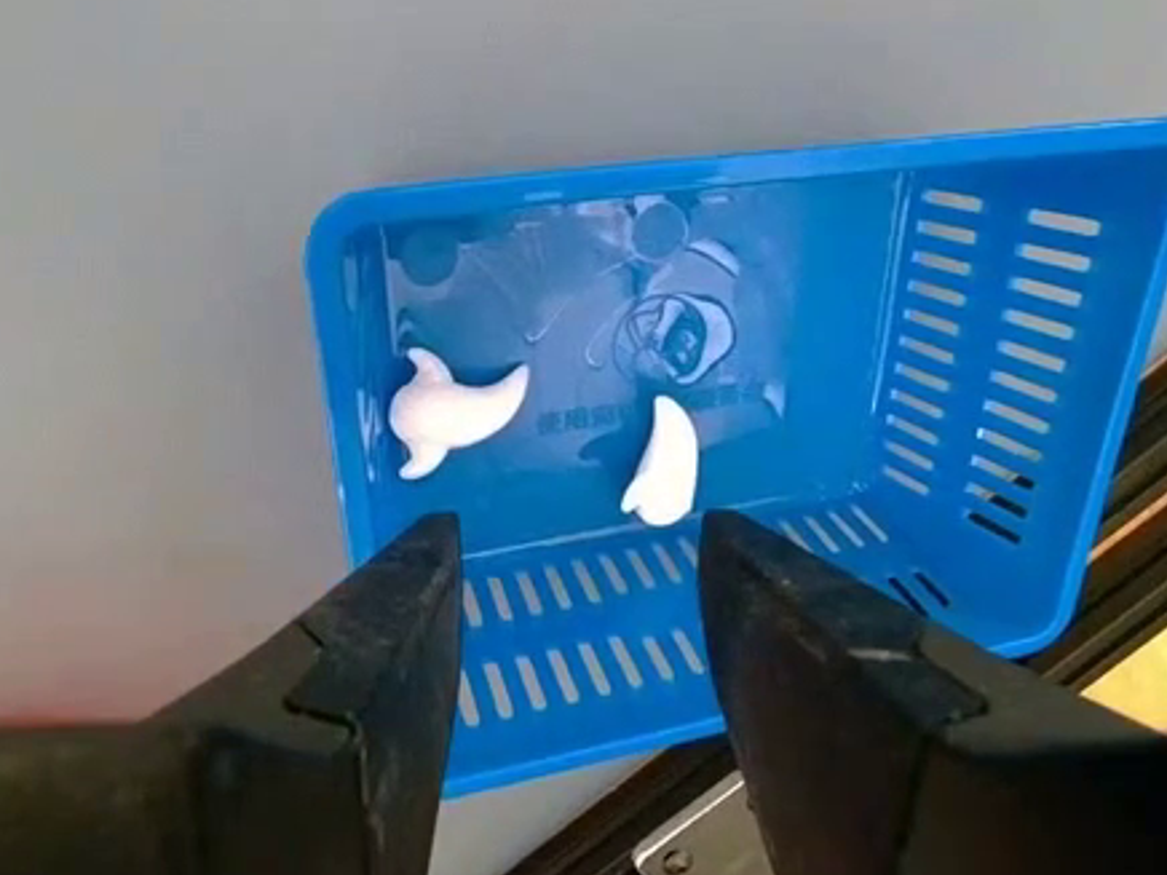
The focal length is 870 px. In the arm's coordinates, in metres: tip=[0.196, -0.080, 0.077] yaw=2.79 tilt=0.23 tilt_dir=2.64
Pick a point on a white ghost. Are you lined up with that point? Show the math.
White ghost: at (445, 416)
Where the gripper would land: (451, 353)
Error right in the picture: about -0.003 m
Error up in the picture: about -0.013 m
Picture right, in the arm's axes = (cos(yaw), sin(yaw)) = (cos(2.79), sin(2.79)) = (-0.939, 0.344)
Picture up, in the arm's axes = (-sin(yaw), cos(yaw)) = (-0.344, -0.939)
Move = error right * picture right + error up * picture up = -0.003 * (-0.939, 0.344) + (-0.013) * (-0.344, -0.939) = (0.007, 0.011) m
Goal = tip + move = (0.196, -0.080) + (0.007, 0.011) = (0.203, -0.069) m
Distance to move = sqrt(0.007^2 + 0.011^2) = 0.013 m
Lined up (within 0.02 m)? 0.013 < 0.02, so yes
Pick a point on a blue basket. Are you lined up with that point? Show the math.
Blue basket: at (881, 298)
Where the gripper would land: (451, 353)
Error right in the picture: about 0.105 m
Error up in the picture: about 0.006 m
Picture right, in the arm's axes = (cos(yaw), sin(yaw)) = (cos(2.79), sin(2.79)) = (-0.939, 0.344)
Picture up, in the arm's axes = (-sin(yaw), cos(yaw)) = (-0.344, -0.939)
Move = error right * picture right + error up * picture up = 0.105 * (-0.939, 0.344) + 0.006 * (-0.344, -0.939) = (-0.101, 0.030) m
Goal = tip + move = (0.196, -0.080) + (-0.101, 0.030) = (0.095, -0.050) m
Distance to move = sqrt((-0.101)^2 + 0.030^2) = 0.105 m
Lined up (within 0.02 m)? 0.105 >= 0.02, so no
